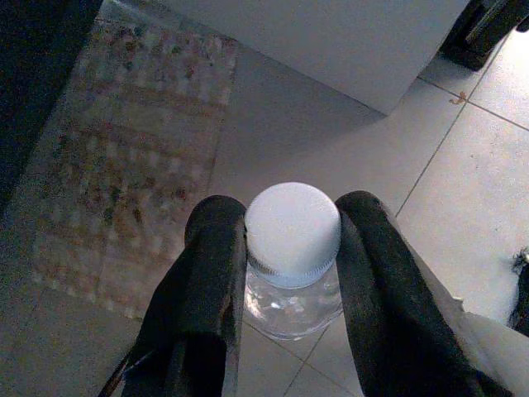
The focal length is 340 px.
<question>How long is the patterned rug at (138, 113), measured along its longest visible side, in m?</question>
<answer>0.596</answer>
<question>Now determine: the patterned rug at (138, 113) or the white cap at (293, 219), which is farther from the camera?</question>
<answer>patterned rug</answer>
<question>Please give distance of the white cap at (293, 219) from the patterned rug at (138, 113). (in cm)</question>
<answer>69.9</answer>
